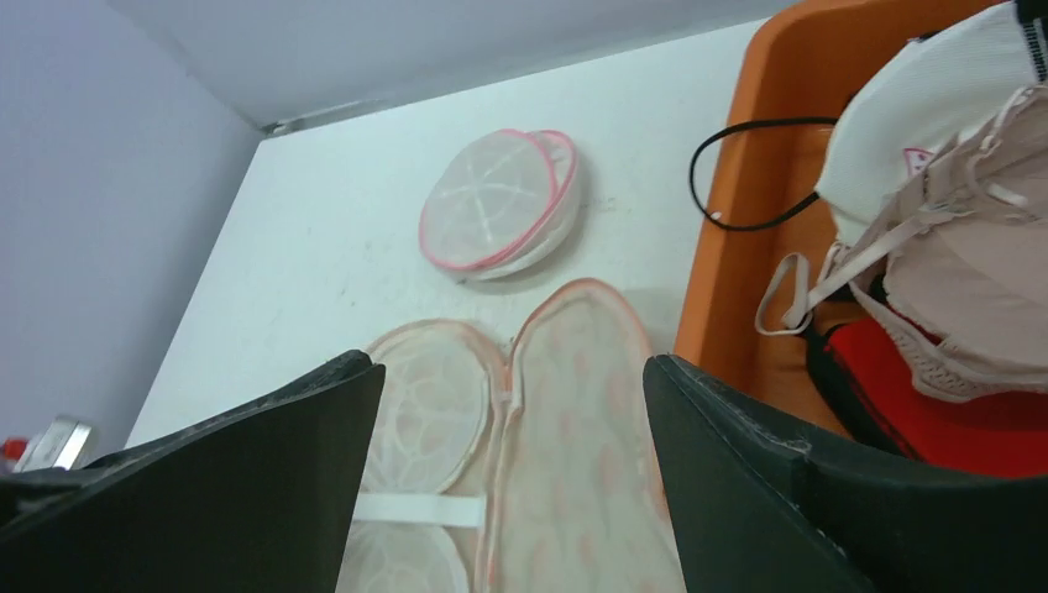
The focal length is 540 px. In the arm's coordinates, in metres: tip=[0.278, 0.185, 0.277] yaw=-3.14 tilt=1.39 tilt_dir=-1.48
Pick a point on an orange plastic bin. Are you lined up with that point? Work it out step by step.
Orange plastic bin: pixel (827, 42)
Where the gripper would land if it went straight down: (683, 496)
Offset right in the picture ≈ 0.158 m
Offset up in the picture ≈ 0.287 m
Picture right, in the arm's axes = (cos(yaw), sin(yaw)) = (cos(-3.14), sin(-3.14)) = (-1.000, -0.002)
Picture up, in the arm's axes = (-sin(yaw), cos(yaw)) = (0.002, -1.000)
Move = offset right * picture right + offset up * picture up = 0.158 * (-1.000, -0.002) + 0.287 * (0.002, -1.000) = (-0.157, -0.287) m
Goal = tip + move = (0.278, 0.185) + (-0.157, -0.287) = (0.121, -0.102) m
Length of the move = sqrt((-0.157)^2 + (-0.287)^2) = 0.327 m
Lined up (within 0.02 m)? 0.327 >= 0.02, so no
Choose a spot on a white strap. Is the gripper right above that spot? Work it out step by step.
White strap: pixel (452, 512)
Where the gripper would land if it went straight down: (683, 496)
Offset right in the picture ≈ -0.180 m
Offset up in the picture ≈ -0.002 m
Picture right, in the arm's axes = (cos(yaw), sin(yaw)) = (cos(-3.14), sin(-3.14)) = (-1.000, -0.002)
Picture up, in the arm's axes = (-sin(yaw), cos(yaw)) = (0.002, -1.000)
Move = offset right * picture right + offset up * picture up = -0.180 * (-1.000, -0.002) + (-0.002) * (0.002, -1.000) = (0.180, 0.002) m
Goal = tip + move = (0.278, 0.185) + (0.180, 0.002) = (0.458, 0.187) m
Length of the move = sqrt(0.180^2 + 0.002^2) = 0.180 m
Lined up (within 0.02 m)? 0.180 >= 0.02, so no
